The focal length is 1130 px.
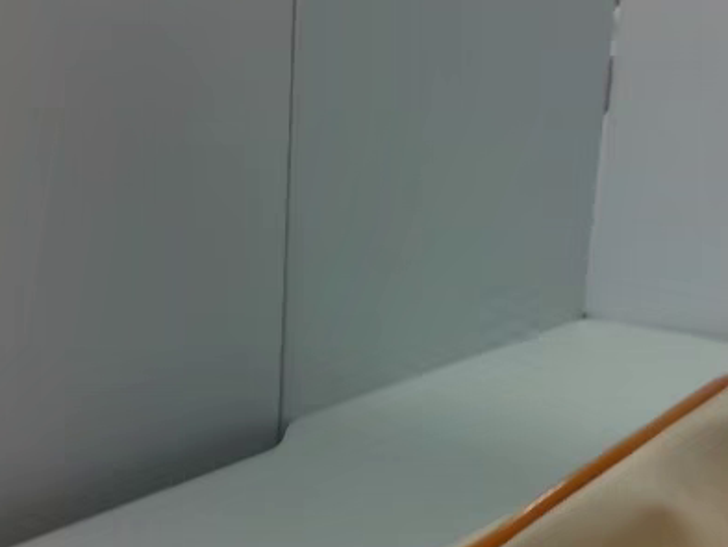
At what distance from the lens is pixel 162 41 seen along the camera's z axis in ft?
1.71

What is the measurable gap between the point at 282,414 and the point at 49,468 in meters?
0.16

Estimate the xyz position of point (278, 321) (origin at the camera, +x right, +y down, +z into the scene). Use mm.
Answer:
(-47, 26, 617)

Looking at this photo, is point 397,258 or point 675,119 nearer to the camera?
point 397,258

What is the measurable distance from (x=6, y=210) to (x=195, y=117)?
11.8cm

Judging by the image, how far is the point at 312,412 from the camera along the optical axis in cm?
65.0

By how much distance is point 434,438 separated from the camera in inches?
24.37

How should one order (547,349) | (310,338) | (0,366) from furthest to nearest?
(547,349)
(310,338)
(0,366)

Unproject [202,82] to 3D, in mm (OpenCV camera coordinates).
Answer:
(-78, -92, 546)

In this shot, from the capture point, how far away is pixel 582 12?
2.856ft

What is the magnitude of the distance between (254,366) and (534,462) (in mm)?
155

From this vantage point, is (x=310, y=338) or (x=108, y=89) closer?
(x=108, y=89)

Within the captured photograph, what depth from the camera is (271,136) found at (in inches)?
23.33

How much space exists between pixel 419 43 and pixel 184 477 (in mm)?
303

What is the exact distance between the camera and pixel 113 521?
0.48m

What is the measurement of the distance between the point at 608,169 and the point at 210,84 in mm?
471

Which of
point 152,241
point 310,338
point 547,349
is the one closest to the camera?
point 152,241

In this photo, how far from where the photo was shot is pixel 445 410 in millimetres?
671

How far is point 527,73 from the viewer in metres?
0.81

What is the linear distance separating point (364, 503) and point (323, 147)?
0.21 meters

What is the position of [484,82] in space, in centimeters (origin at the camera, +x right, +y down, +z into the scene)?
(7.9, -12.7, 76.5)

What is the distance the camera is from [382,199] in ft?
2.25

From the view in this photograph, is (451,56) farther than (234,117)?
Yes
